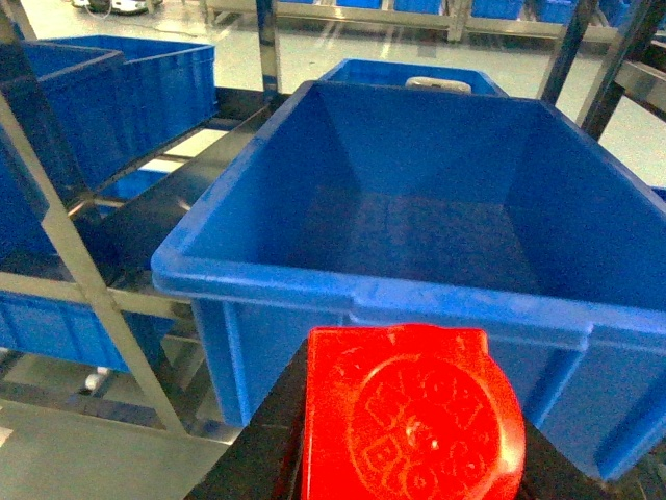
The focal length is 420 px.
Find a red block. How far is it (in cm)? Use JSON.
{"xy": [411, 416], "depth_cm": 6.4}
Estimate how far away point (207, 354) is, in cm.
28.3
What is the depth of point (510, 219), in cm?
64.6
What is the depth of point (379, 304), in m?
0.213
